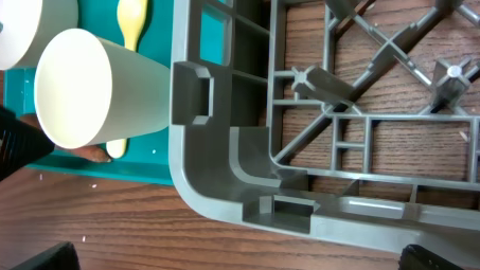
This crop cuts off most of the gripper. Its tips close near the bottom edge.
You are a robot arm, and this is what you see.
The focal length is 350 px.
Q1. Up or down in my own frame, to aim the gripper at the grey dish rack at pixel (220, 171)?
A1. Down

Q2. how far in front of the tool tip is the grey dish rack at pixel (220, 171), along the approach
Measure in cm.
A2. About 8.6 centimeters

